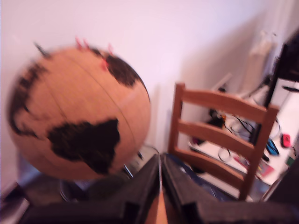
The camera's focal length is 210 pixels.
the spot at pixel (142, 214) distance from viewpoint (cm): 7.8
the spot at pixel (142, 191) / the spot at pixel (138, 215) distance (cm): 1.5
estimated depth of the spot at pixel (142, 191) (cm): 8.6
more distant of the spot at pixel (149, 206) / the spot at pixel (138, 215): spot at pixel (149, 206)
